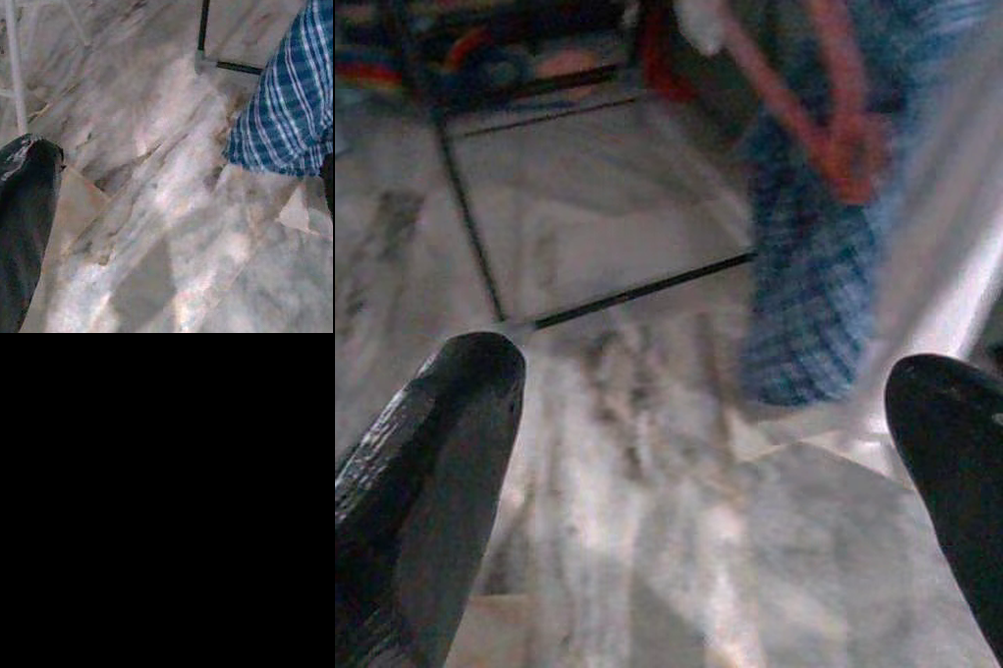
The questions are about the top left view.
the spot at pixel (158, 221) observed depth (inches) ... 33
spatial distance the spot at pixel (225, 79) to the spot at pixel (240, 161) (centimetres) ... 65
